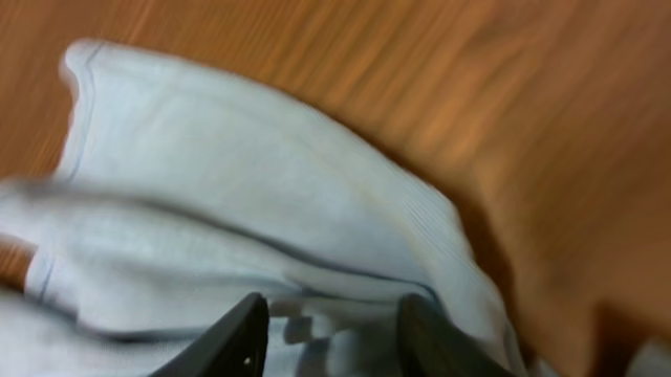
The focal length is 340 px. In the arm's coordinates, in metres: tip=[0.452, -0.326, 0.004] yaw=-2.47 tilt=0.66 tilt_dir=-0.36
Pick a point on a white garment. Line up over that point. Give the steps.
White garment: pixel (217, 198)
Spot straight below the gripper: (344, 304)
Offset right in the picture ~ -0.047 m
Offset up in the picture ~ 0.034 m
Picture right, in the arm's axes = (cos(yaw), sin(yaw)) = (cos(-2.47), sin(-2.47)) = (-0.783, -0.622)
Picture up, in the arm's axes = (-sin(yaw), cos(yaw)) = (0.622, -0.783)
Move = offset right * picture right + offset up * picture up = -0.047 * (-0.783, -0.622) + 0.034 * (0.622, -0.783) = (0.058, 0.003) m
Target = tip + move = (0.452, -0.326) + (0.058, 0.003) = (0.510, -0.323) m
Distance to move = sqrt(0.058**2 + 0.003**2) = 0.058 m
Lined up before moving (within 0.02 m)? 0.058 >= 0.02, so no
